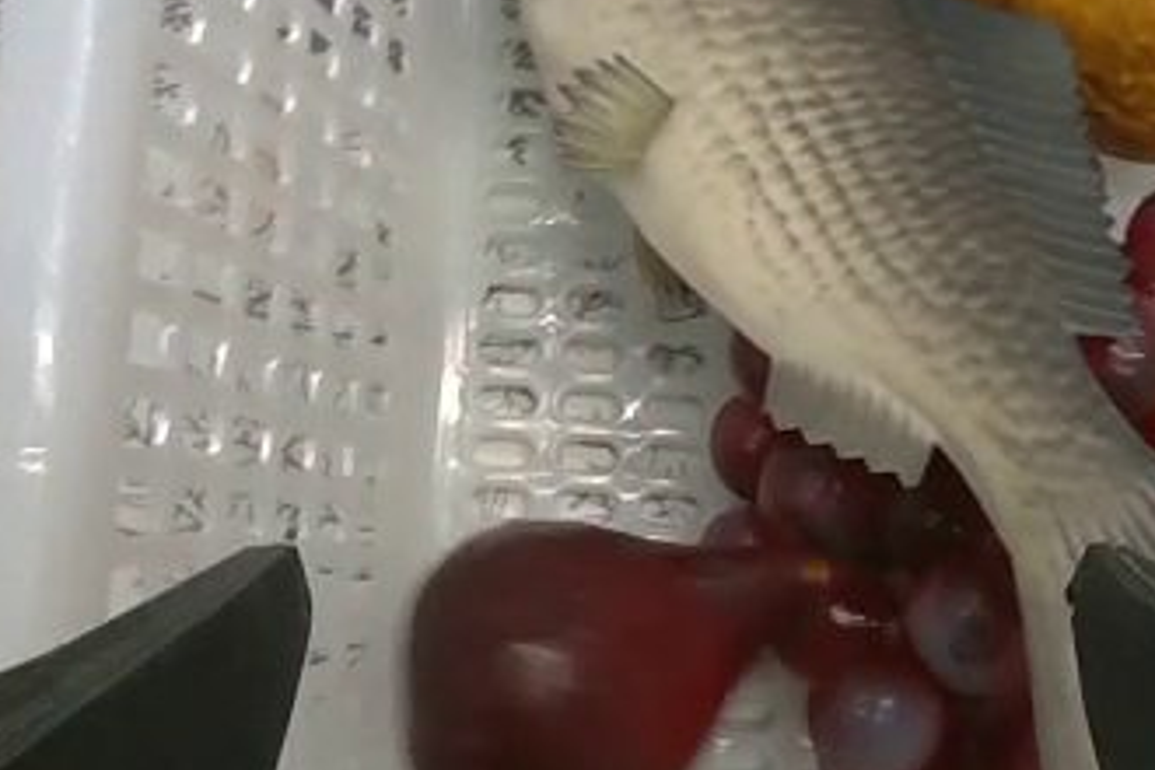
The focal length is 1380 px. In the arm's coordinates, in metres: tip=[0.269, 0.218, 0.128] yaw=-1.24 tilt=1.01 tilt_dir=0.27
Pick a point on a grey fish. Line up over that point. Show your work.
Grey fish: pixel (806, 166)
Spot straight below the gripper: (655, 585)
Error right in the picture ≈ 0.022 m
Error up in the picture ≈ 0.060 m
Picture right, in the arm's axes = (cos(yaw), sin(yaw)) = (cos(-1.24), sin(-1.24)) = (0.325, -0.946)
Picture up, in the arm's axes = (-sin(yaw), cos(yaw)) = (0.946, 0.325)
Move = error right · picture right + error up · picture up = 0.022 · (0.325, -0.946) + 0.060 · (0.946, 0.325) = (0.064, -0.001) m
Goal = tip + move = (0.269, 0.218) + (0.064, -0.001) = (0.333, 0.217) m
Length of the move = √(0.064² + (-0.001)²) = 0.064 m
Lined up before moving (within 0.02 m)? 0.064 ≥ 0.02, so no
